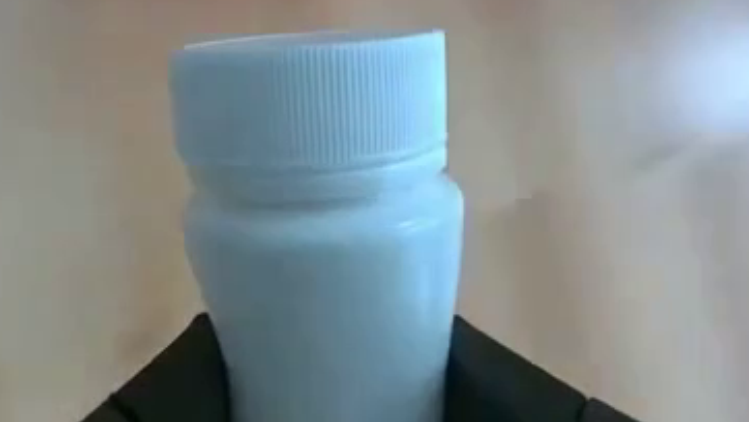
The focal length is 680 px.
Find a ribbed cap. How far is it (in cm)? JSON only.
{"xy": [298, 102], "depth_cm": 6.8}
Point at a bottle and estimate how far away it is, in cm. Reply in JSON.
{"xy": [321, 220], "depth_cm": 7.3}
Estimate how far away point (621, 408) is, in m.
0.170
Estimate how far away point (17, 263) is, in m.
0.183
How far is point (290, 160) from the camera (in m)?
0.071
